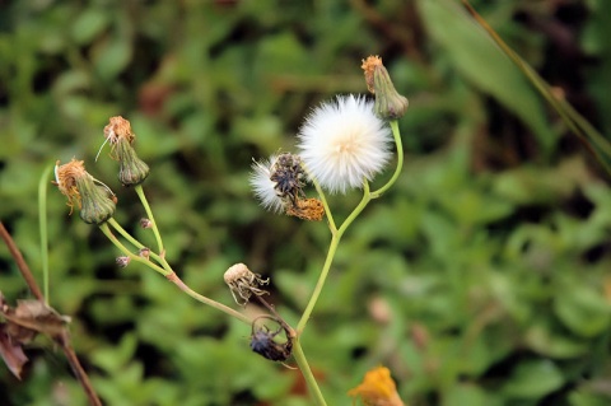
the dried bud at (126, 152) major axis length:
18mm
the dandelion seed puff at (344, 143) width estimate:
24mm
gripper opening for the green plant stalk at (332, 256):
2mm
